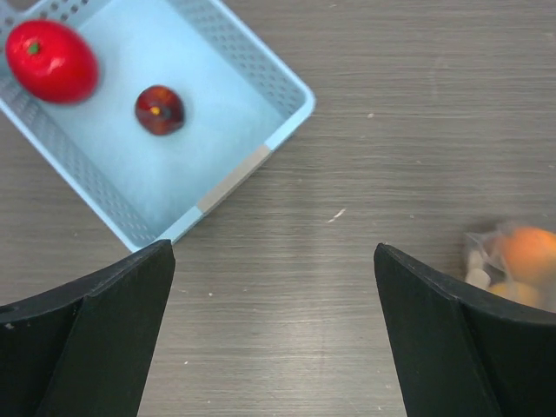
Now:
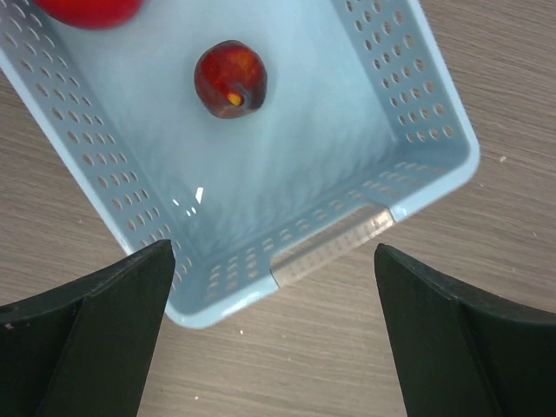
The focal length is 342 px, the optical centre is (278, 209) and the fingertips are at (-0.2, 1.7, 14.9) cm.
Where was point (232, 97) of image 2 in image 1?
[153, 109]
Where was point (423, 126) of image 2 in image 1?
[287, 98]
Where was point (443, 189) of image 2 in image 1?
[295, 124]
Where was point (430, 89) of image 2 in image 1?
[274, 71]
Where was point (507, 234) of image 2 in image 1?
[397, 167]
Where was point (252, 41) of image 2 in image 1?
[172, 84]
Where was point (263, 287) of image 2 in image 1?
[191, 214]
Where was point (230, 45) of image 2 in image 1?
[152, 86]
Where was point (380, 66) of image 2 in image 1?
[254, 75]
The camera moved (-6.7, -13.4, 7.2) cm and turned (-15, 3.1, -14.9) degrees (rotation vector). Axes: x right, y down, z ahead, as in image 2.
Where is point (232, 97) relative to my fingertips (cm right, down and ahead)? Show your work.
Match in image 1: (153, 109)
Lens distortion: small
Without the rotation = (153, 109) rotated by (15, -3.1, 14.9) degrees = (160, -40)
Parallax in y = -40 - 97 = -137 px
Pixels from centre = -40 - 209 = -249 px
Depth = (focal length * move down - pixels from centre * move ahead) / parallax = (342 * (-13.4) - (-249) * 7.2) / (-137) = (-4582.8 - (-1792.8)) / (-137) = -2790 / (-137) = 20.4 cm
Right of the camera = (x - centre x) * depth / focal length = (232 - 278) * 20.4 / 342 = -2.7 cm
Down from the camera = (y - centre y) * depth / focal length = (97 - 209) * 20.4 / 342 = -6.7 cm
From the fingertips = (right, down, depth) - fingertips = (-2.7, -6.7, 20.4) - (-0.2, 1.7, 14.9) = (-2.5, -8.4, 5.5) cm
Would closing now pinch that exact spot? no
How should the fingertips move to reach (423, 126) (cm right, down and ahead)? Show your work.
Match in image 1: (287, 98)
Lens distortion: small
Without the rotation = (287, 98) rotated by (15, -3.1, 14.9) degrees = (313, -7)
Parallax in y = -7 - 126 = -133 px
Pixels from centre = -7 - 209 = -216 px
Depth = (focal length * move down - pixels from centre * move ahead) / parallax = (342 * (-13.4) - (-216) * 7.2) / (-133) = (-4582.8 - (-1555.2)) / (-133) = -3027.6 / (-133) = 22.8 cm
Right of the camera = (x - centre x) * depth / focal length = (423 - 278) * 22.8 / 342 = 9.7 cm
Down from the camera = (y - centre y) * depth / focal length = (126 - 209) * 22.8 / 342 = -5.5 cm
From the fingertips = (right, down, depth) - fingertips = (9.7, -5.5, 22.8) - (-0.2, 1.7, 14.9) = (9.9, -7.2, 7.9) cm
Would closing now pinch that exact spot? no
